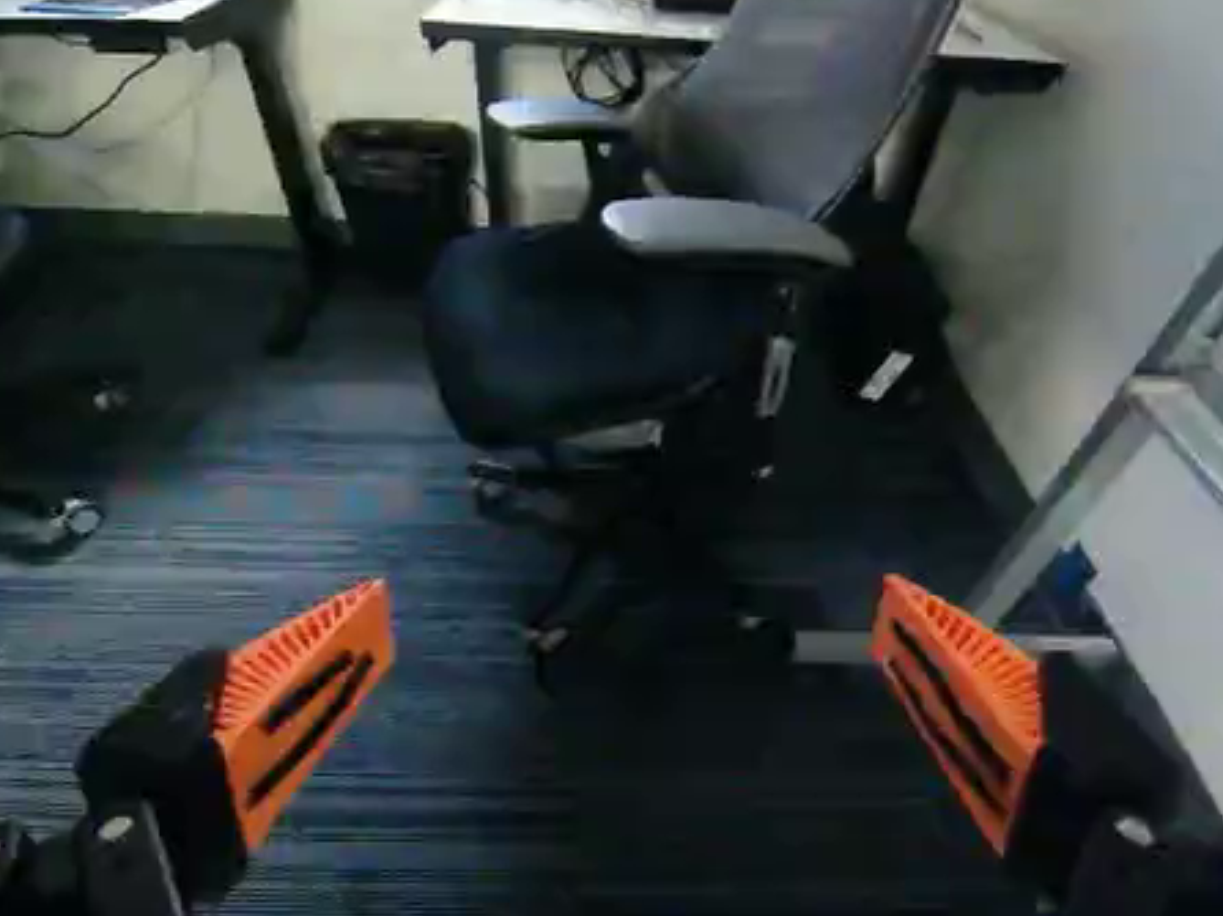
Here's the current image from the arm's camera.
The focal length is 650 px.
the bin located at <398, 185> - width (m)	0.33
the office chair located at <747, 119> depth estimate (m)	0.81
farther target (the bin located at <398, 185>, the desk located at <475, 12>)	bin
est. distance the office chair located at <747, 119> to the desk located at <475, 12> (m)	0.70
